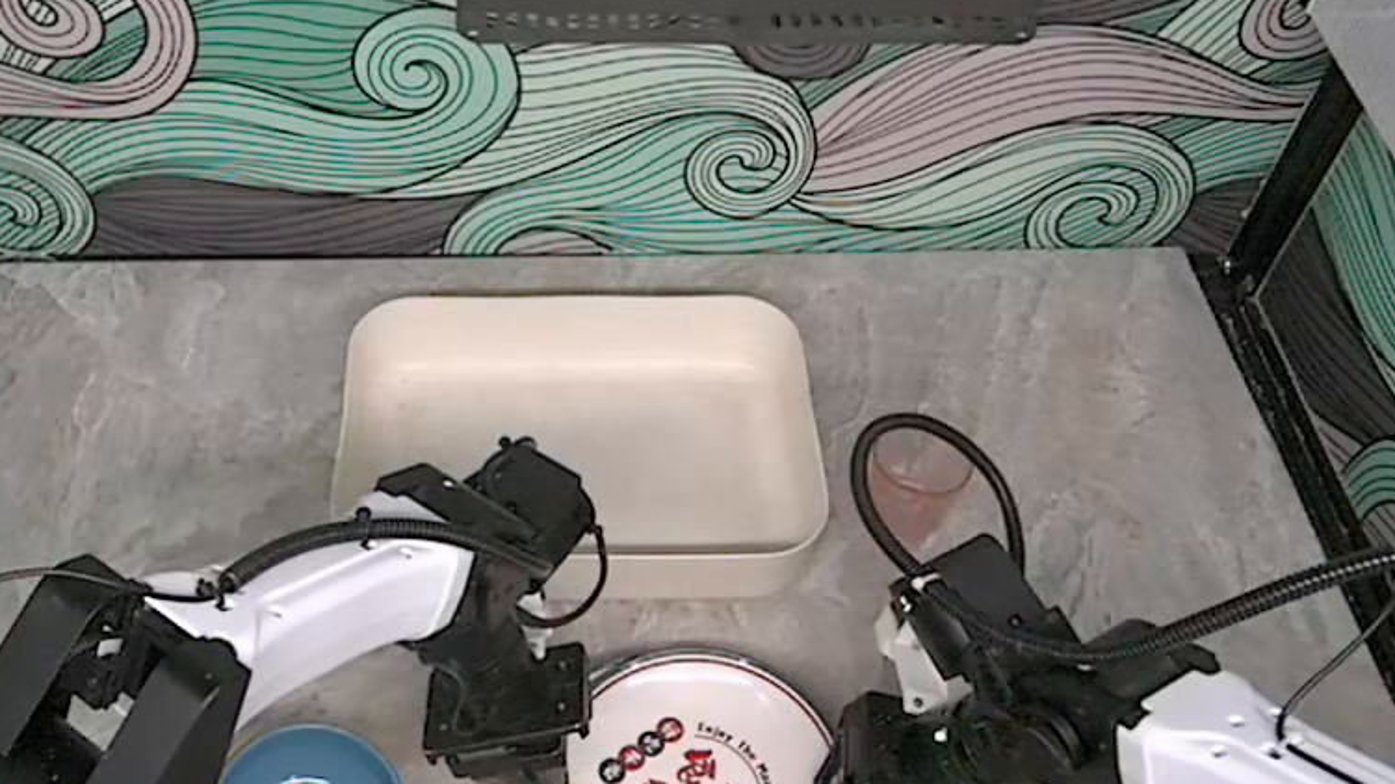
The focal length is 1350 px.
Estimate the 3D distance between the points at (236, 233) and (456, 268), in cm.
20.5
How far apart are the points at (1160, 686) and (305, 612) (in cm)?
37.9
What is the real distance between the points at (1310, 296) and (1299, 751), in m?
0.797
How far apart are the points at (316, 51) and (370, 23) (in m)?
0.055
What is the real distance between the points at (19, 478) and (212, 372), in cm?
17.9
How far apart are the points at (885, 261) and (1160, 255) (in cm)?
26.0
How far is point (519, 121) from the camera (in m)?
1.178
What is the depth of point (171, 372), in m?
1.167
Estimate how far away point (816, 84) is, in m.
1.157
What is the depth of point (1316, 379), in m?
1.201
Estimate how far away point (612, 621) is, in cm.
100.8
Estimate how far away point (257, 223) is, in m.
1.246
